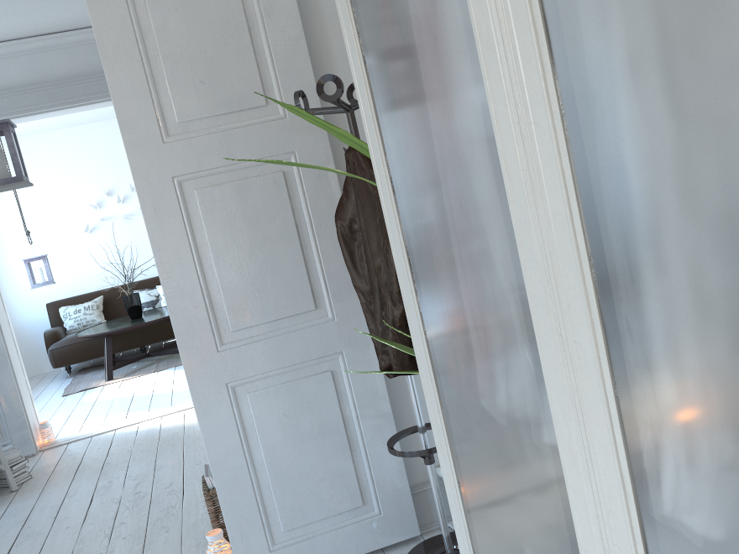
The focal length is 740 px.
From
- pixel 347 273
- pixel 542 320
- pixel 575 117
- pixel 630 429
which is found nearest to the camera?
pixel 542 320

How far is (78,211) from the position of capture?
29.7 ft

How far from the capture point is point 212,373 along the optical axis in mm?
2537

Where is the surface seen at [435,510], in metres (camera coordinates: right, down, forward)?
(0.25, 0.89, 2.83)

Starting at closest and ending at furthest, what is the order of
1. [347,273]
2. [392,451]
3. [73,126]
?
[392,451]
[347,273]
[73,126]

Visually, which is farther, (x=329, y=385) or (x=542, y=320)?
(x=329, y=385)

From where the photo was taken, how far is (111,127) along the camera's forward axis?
9085 mm

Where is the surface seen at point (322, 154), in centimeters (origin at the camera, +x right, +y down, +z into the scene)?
(-16, -42, 258)

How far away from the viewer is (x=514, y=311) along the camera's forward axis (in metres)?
3.11

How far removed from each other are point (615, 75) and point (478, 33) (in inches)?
94.1

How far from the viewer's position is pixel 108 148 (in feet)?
29.8

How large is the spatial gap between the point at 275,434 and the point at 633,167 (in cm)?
163

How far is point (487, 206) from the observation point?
3.20 m

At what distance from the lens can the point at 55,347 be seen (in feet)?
27.0

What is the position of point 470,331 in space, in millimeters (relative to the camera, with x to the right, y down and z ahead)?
(442, 240, 3246)

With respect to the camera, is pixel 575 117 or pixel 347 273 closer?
pixel 347 273

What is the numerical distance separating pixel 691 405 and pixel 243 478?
156 centimetres

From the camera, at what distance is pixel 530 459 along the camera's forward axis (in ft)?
9.88

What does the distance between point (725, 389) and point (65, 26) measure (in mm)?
4615

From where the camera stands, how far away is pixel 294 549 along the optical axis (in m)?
2.64

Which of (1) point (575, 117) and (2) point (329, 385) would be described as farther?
(1) point (575, 117)

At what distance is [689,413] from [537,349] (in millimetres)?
829

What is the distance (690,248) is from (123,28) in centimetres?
206
